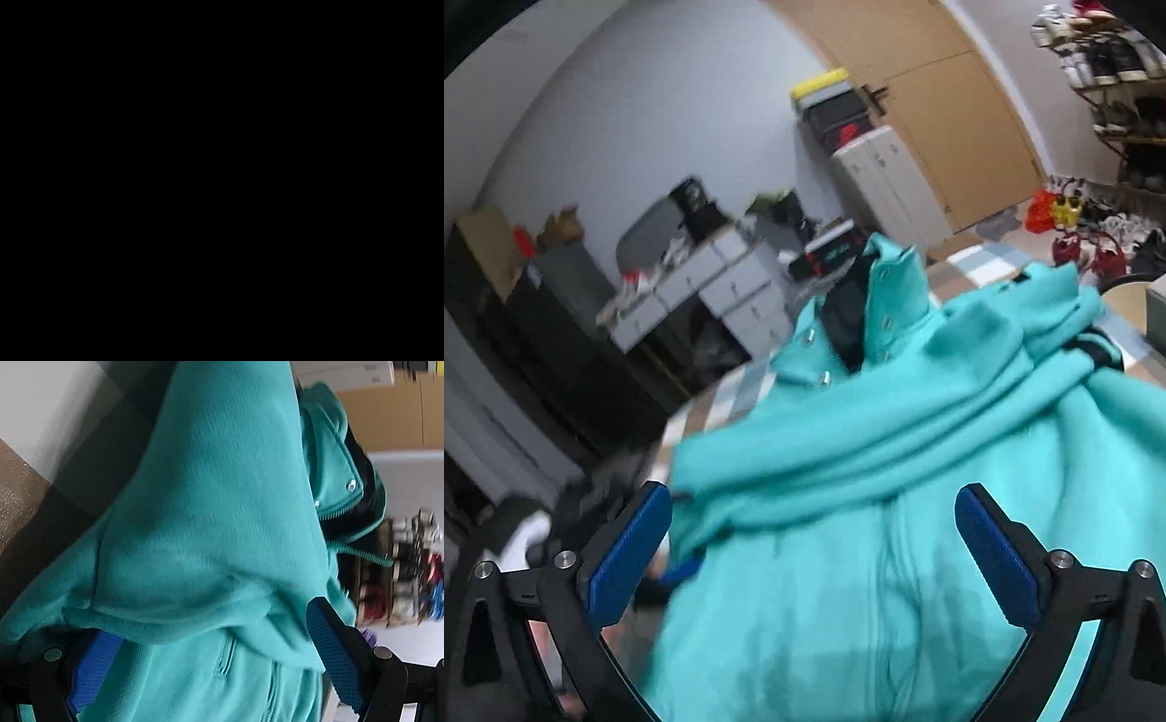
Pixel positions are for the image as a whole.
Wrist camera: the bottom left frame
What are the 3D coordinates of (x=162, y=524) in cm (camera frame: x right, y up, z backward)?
(-1.9, 0.5, -8.1)

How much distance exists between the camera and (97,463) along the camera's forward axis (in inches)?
4.21

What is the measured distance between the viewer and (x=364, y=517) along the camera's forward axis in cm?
34.1

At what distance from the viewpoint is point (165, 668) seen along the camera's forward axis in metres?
0.128

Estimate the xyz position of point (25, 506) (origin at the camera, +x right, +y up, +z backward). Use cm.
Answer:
(-7.4, 1.3, -7.8)

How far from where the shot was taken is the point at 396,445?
1.725 meters

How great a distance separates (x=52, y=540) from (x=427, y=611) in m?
1.533

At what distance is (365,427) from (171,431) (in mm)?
2175

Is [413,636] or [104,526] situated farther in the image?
[413,636]

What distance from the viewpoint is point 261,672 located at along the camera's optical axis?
8.56 inches

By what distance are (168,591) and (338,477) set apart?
23.5 cm

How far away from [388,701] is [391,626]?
1596 millimetres

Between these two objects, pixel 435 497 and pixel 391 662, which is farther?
pixel 435 497

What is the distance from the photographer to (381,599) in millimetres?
1222

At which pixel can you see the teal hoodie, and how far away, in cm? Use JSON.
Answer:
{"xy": [217, 505], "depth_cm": 9.1}

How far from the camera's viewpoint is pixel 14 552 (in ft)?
0.245

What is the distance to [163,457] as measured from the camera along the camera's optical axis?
0.289 ft

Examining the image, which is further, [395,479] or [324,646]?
[395,479]
